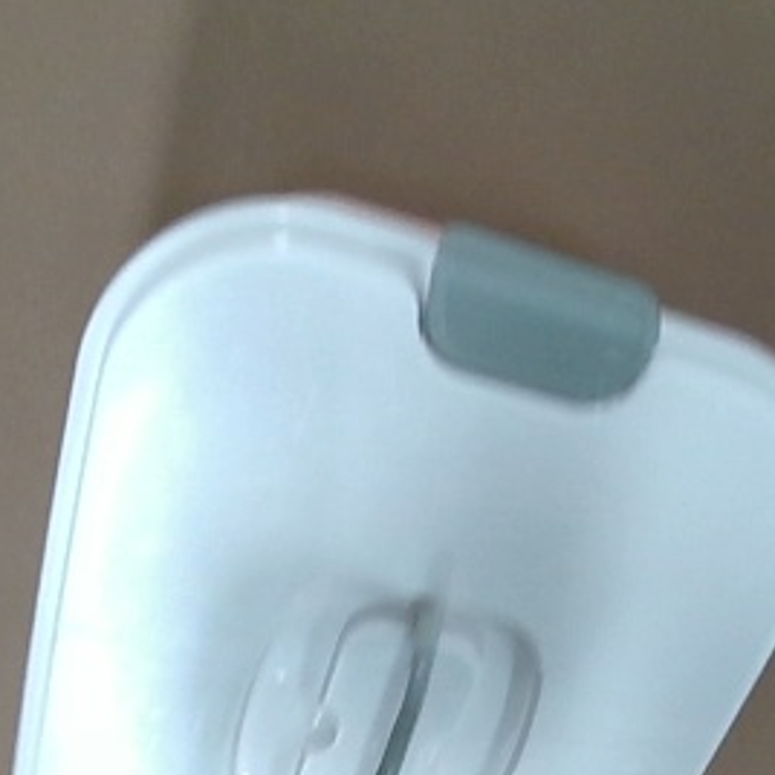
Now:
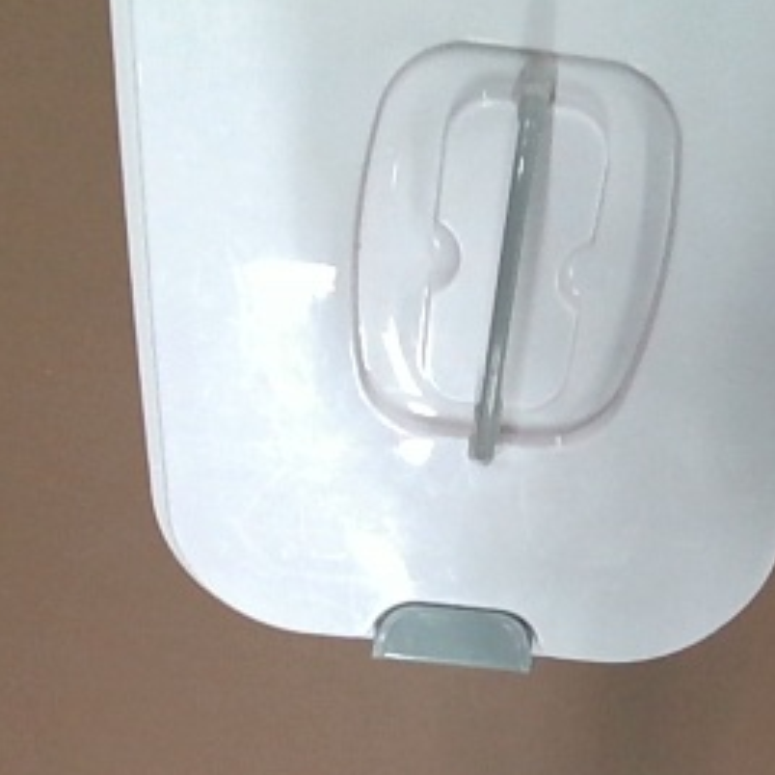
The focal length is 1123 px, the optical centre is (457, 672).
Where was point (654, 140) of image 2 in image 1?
[520, 671]
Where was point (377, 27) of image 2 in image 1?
[295, 563]
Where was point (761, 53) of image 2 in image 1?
[616, 625]
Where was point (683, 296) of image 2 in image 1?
out of view
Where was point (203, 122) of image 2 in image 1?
[122, 607]
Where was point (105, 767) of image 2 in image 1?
out of view
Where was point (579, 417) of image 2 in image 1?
out of view
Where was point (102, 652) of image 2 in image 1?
out of view
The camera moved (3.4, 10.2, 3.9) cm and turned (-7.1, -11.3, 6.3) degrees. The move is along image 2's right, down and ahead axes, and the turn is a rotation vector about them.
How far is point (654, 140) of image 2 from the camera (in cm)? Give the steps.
In image 1: (520, 671)
Lens distortion: small
Without the rotation = (520, 671) rotated by (7.1, 11.3, -6.3) degrees = (741, 509)
Parallax in y = 509 - 140 = 369 px
Pixels from centre = 509 - 672 = -163 px
Depth = (focal length × move down - pixels from centre × move ahead) / parallax = (1123 × 10.2 - (-163) × 3.9) / 369 = (11454.6 - (-635.7)) / 369 = 12090.3 / 369 = 32.8 cm
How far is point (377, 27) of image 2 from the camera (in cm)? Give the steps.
In image 1: (295, 563)
Lens distortion: small
Without the rotation = (295, 563) rotated by (7.1, 11.3, -6.3) degrees = (498, 428)
Parallax in y = 428 - 27 = 401 px
Pixels from centre = 428 - 672 = -244 px
Depth = (focal length × move down - pixels from centre × move ahead) / parallax = (1123 × 10.2 - (-244) × 3.9) / 401 = (11454.6 - (-951.6)) / 401 = 12406.2 / 401 = 30.9 cm
